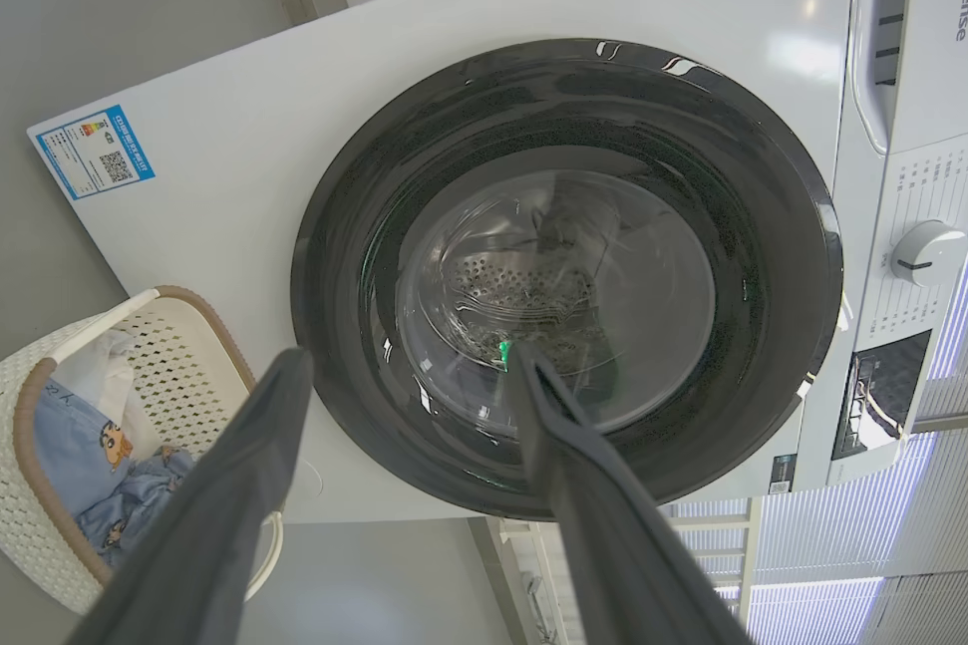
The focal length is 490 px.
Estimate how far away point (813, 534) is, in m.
1.783
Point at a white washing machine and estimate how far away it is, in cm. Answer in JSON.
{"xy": [545, 155], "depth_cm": 38.4}
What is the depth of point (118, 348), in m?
0.471
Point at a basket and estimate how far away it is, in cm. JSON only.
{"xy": [195, 382], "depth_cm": 51.1}
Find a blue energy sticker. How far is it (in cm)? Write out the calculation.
Pixel: (98, 160)
Opposite edges: (80, 119), (108, 189)
Size in the image = √((108 - 80)² + (189 - 119)²) = 75 px
Physical size ≈ 6.5 cm
Distance from the camera = focal length × physical size / size in the image = 490 × 6.5 / 75 = 42.5 cm
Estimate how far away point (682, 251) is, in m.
0.423
